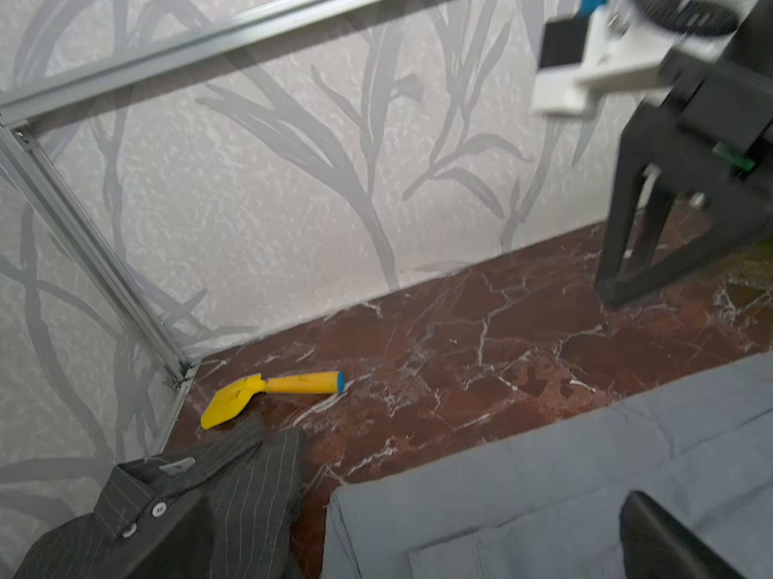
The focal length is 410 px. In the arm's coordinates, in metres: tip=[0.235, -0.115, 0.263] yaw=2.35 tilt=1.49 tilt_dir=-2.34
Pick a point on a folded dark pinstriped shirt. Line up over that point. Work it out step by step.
Folded dark pinstriped shirt: at (250, 539)
Spot straight below the gripper: below the image
Offset right in the image ~ -0.180 m
Offset up in the image ~ 0.123 m
Image right, in the arm's axes = (cos(yaw), sin(yaw)) = (cos(2.35), sin(2.35)) = (-0.703, 0.711)
Image up, in the arm's axes = (-sin(yaw), cos(yaw)) = (-0.711, -0.703)
Move = offset right * image right + offset up * image up = -0.180 * (-0.703, 0.711) + 0.123 * (-0.711, -0.703) = (0.039, -0.214) m
Goal = tip + move = (0.235, -0.115) + (0.039, -0.214) = (0.274, -0.329) m
Length of the move = sqrt(0.039**2 + (-0.214)**2) = 0.218 m
Lined up before moving (within 0.02 m)? 0.218 >= 0.02, so no
